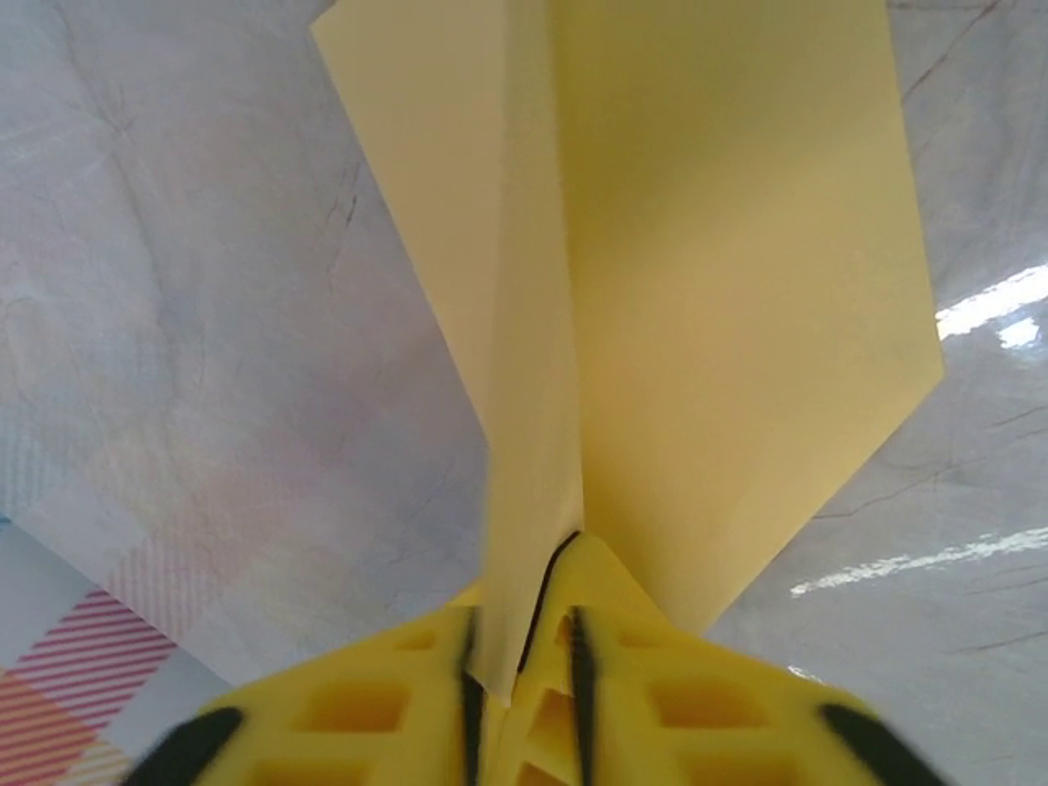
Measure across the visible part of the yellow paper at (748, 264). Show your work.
True size ~ 10.0 cm
Opposite edges: (447, 341), (918, 221)
Size in pixels = sqrt((918 - 447)**2 + (341 - 221)**2) = 486 px
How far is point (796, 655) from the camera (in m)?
0.183
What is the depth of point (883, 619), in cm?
15.8
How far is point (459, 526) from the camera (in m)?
0.215
